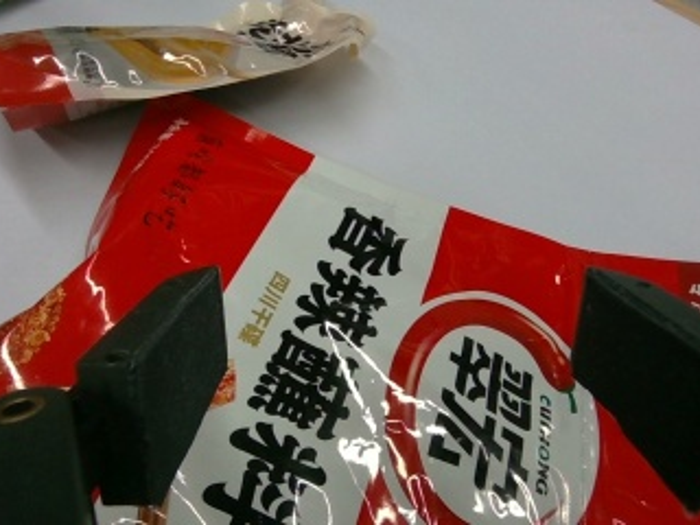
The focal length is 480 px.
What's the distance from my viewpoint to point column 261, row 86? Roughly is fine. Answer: 22 centimetres.
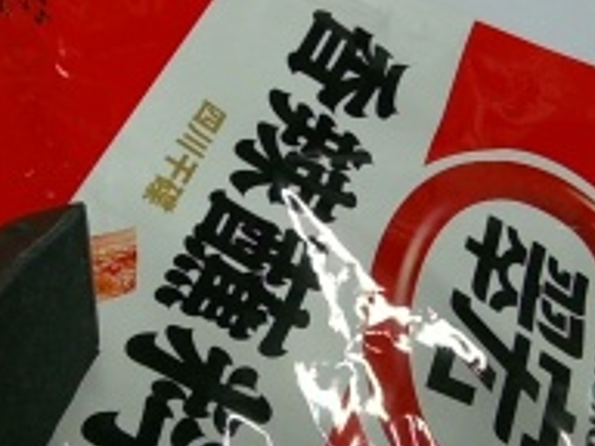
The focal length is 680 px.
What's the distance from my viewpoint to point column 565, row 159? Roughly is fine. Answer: 16 centimetres.
